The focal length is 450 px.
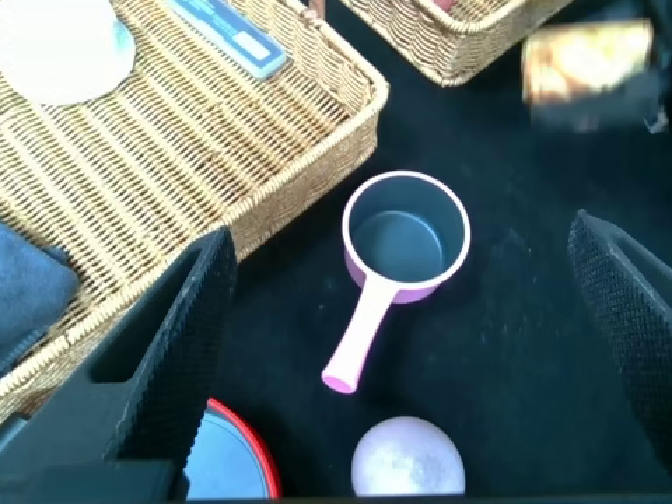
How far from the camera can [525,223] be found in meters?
0.36

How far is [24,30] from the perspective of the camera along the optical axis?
348 mm

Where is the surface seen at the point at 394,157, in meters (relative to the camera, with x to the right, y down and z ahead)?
(0.050, -0.080, 0.380)

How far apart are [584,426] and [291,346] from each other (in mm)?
212

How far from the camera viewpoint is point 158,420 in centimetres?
8.1

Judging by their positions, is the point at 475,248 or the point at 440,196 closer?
the point at 440,196

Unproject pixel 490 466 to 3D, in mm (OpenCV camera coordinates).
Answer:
(103, 142, 292)

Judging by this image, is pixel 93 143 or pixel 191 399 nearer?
pixel 191 399

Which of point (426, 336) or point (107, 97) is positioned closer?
point (426, 336)

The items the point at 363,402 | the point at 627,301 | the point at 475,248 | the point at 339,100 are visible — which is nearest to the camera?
the point at 627,301

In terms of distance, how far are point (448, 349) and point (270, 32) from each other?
30.8 cm

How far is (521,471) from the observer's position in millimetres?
292

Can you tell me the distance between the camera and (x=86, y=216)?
34.6 cm

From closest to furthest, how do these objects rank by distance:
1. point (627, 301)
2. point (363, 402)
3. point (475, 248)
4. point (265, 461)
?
1. point (627, 301)
2. point (265, 461)
3. point (363, 402)
4. point (475, 248)

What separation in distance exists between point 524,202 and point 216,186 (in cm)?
25.1

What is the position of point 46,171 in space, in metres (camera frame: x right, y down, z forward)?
(-0.220, -0.062, 0.358)

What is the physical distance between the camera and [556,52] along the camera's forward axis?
259mm

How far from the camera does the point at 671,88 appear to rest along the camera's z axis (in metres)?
0.25

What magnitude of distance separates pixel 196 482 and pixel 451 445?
0.535ft

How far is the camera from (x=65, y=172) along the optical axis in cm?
35.8

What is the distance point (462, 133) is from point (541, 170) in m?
0.07

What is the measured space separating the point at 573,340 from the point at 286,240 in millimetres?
229

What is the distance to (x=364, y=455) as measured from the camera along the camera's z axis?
0.27 meters
